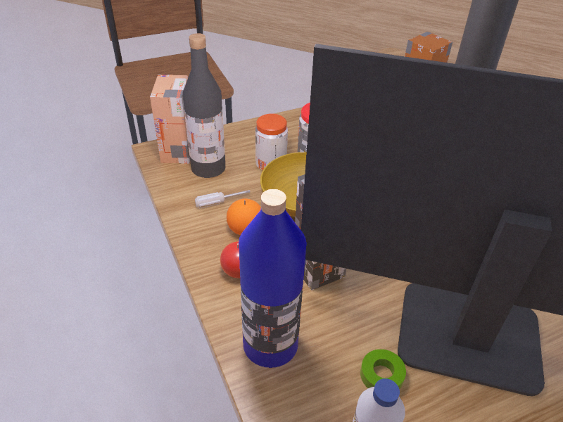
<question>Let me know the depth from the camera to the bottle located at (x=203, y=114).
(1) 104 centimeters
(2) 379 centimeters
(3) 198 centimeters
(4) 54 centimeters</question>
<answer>(1)</answer>
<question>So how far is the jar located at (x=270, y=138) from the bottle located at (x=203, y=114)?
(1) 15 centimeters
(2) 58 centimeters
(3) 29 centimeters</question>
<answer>(1)</answer>
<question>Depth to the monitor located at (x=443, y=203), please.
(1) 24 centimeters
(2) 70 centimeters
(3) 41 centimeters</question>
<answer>(2)</answer>
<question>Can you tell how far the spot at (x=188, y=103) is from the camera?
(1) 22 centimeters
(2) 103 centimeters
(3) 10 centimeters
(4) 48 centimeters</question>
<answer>(2)</answer>
